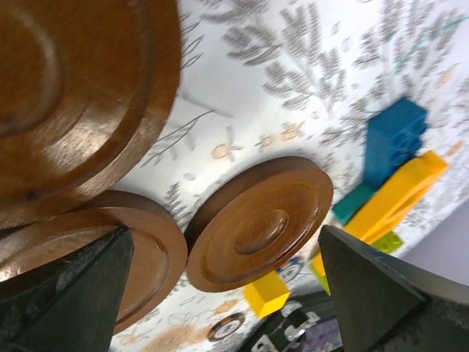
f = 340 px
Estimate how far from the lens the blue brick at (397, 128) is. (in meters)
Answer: 0.202
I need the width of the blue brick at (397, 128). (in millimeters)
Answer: 50
